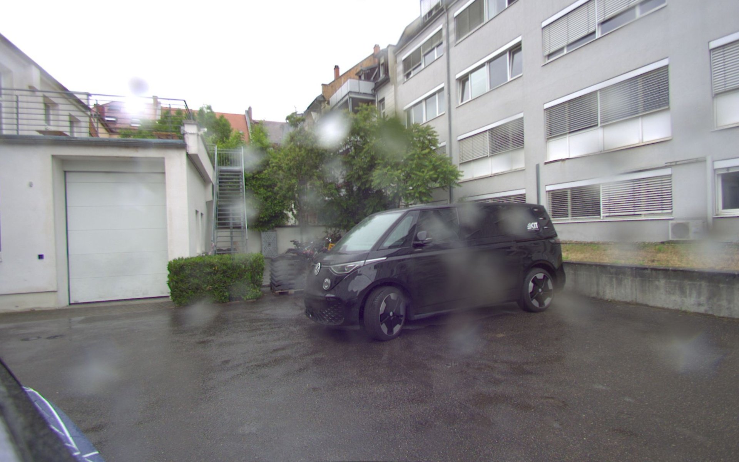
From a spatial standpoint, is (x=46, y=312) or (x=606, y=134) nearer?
(x=46, y=312)

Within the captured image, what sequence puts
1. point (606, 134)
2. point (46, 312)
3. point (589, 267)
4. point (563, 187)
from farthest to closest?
1. point (563, 187)
2. point (606, 134)
3. point (46, 312)
4. point (589, 267)

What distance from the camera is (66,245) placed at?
9.81 meters

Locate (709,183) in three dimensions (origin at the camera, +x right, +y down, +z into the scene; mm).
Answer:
(9122, -1186, 10129)

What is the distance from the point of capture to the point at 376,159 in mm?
17750

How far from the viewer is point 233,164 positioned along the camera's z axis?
69.7 ft

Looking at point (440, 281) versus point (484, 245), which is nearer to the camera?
point (440, 281)

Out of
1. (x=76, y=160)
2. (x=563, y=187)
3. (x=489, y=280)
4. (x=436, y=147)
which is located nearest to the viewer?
(x=489, y=280)

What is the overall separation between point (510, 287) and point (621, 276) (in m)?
2.45

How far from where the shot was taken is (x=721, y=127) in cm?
987

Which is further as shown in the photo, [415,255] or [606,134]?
[606,134]

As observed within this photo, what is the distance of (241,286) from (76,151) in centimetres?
534

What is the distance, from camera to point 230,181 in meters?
20.6

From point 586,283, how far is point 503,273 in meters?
2.69

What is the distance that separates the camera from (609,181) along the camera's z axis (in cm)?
1266

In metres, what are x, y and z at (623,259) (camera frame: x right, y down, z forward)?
(4.93, 0.55, 7.29)

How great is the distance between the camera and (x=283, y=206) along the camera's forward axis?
70.9 ft

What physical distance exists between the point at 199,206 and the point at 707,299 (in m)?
12.9

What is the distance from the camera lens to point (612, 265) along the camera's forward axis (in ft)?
23.4

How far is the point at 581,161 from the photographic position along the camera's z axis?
44.1 ft

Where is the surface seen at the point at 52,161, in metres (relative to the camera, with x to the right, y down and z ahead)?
(-7.50, -1.60, 9.24)

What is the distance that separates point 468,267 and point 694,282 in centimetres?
356

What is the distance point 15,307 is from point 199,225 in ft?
16.6
